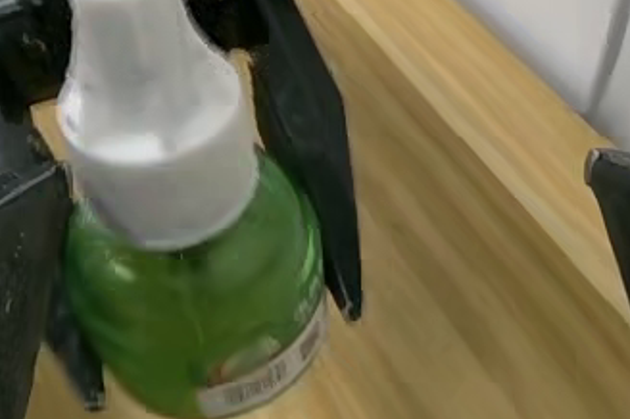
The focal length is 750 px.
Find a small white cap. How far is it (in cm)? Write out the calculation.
Pixel: (156, 120)
Opposite edges: (57, 115), (234, 68)
Span in pixels = √((234 - 57)² + (115 - 68)²) = 183 px
Physical span ≈ 2.5 cm
Distance from the camera = focal length × physical span / span in pixels = 750 × 2.5 / 183 = 10.2 cm
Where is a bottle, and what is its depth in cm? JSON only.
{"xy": [194, 270], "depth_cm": 10.9}
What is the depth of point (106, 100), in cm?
9.6
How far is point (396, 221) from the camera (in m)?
0.326
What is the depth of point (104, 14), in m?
0.089
